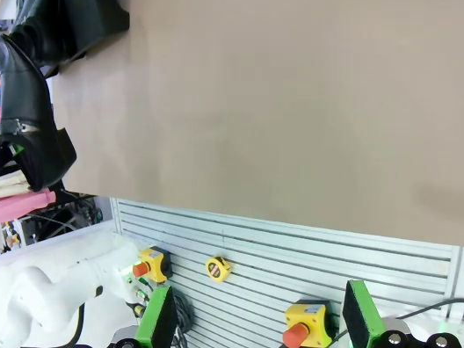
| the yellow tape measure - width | 5.8 cm |
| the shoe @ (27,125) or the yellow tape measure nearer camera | The shoe |
